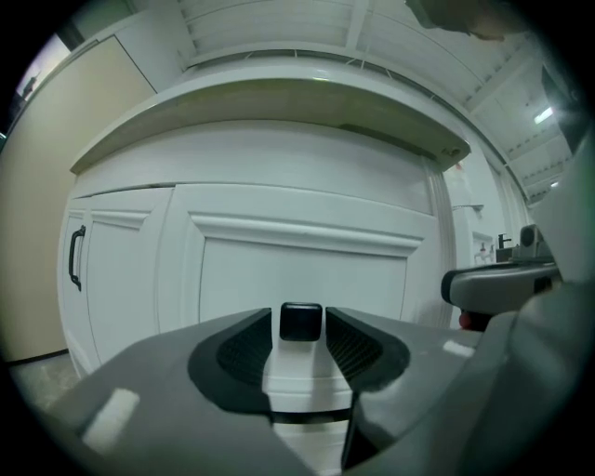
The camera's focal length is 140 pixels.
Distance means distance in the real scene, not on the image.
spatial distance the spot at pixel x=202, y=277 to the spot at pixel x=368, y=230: 0.156 m
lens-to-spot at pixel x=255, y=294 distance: 0.111 m
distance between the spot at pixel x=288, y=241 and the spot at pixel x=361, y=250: 0.065 m
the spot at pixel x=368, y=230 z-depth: 0.117 m
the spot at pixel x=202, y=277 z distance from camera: 0.110 m
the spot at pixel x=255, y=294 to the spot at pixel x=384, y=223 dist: 0.132 m
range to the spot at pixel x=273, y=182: 0.125 m
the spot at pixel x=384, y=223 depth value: 0.119 m
